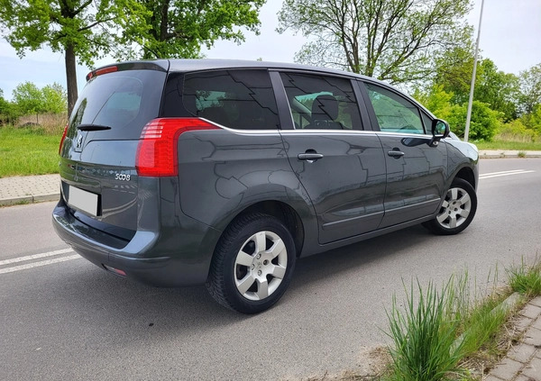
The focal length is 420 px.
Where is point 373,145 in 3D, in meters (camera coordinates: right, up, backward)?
(0.91, 0.40, -3.71)

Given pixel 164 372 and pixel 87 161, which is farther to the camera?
pixel 87 161

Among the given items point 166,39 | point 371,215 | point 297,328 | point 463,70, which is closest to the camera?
point 297,328

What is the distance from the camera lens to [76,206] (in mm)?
3160

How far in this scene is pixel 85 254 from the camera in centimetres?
289

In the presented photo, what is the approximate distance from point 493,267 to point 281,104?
2.63 m

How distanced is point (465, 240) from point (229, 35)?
22.8 meters

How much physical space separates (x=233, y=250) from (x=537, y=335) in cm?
188

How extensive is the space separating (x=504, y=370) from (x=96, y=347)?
90.8 inches

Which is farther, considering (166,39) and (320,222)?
(166,39)

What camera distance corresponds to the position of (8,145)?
45.8 feet

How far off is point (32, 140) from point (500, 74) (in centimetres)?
7051

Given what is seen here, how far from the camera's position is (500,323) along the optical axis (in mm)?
2512

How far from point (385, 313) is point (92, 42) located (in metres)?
21.9

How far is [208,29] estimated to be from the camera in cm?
2386

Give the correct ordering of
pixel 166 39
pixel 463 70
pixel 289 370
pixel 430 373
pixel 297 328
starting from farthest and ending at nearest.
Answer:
1. pixel 463 70
2. pixel 166 39
3. pixel 297 328
4. pixel 289 370
5. pixel 430 373

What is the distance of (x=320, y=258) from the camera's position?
424 cm

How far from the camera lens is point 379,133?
3.82 m

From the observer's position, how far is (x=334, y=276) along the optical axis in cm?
378

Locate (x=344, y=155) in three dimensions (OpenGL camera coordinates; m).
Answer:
(0.61, 0.29, -3.44)

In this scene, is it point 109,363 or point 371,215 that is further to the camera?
point 371,215

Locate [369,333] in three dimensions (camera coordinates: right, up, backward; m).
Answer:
(0.65, -0.94, -2.75)

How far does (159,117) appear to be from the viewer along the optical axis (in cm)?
256
